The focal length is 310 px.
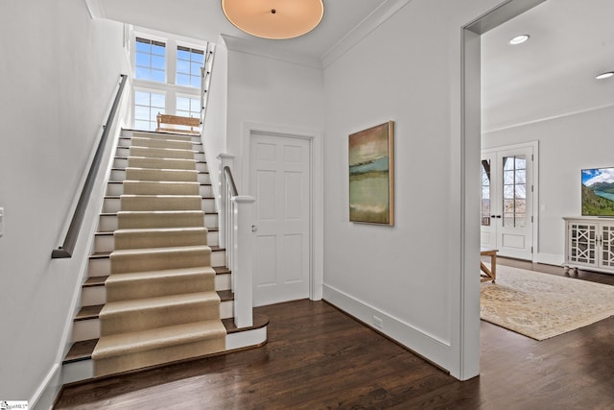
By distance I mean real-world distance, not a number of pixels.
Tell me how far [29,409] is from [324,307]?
2532 mm

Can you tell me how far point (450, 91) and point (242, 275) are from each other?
211 cm

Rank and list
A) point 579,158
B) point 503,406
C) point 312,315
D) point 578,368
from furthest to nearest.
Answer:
point 579,158, point 312,315, point 578,368, point 503,406

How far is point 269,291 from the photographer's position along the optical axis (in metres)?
3.61

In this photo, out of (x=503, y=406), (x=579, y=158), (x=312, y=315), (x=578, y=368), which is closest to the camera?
(x=503, y=406)

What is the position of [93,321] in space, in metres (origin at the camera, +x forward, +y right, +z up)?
(2.31, -1.59, -0.86)

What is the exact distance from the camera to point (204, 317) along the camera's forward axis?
2631 millimetres

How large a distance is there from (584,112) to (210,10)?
6.35 m

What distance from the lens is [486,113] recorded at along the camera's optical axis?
19.4 feet

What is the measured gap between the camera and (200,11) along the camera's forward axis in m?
2.88

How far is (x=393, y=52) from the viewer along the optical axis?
8.92 feet

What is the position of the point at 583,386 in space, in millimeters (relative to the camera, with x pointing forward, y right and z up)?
(2014, 1790, -1173)

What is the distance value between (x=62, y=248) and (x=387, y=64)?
2799 mm

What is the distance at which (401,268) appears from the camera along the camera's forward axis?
264cm

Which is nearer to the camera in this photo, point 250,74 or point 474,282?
point 474,282

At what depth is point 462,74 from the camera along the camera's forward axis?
208cm

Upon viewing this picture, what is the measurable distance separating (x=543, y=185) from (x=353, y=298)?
5102mm

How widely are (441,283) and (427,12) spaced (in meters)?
2.04

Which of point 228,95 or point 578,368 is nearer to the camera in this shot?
point 578,368

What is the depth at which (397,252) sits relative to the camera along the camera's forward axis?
2.69 metres

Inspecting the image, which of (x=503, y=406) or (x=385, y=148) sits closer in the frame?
(x=503, y=406)

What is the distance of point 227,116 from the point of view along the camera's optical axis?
11.1 feet

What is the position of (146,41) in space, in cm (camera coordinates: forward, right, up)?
(698, -360, 366)
